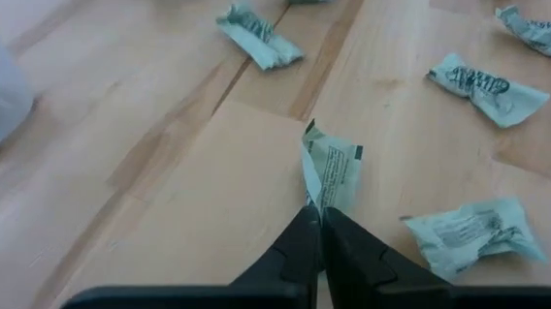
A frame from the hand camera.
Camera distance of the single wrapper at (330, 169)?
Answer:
12.4 centimetres
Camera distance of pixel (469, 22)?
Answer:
20.3 centimetres
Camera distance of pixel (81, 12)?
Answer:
20.4 centimetres
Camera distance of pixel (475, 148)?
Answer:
14.2 centimetres
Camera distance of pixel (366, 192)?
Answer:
12.9 centimetres
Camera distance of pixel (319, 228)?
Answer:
8.9 centimetres
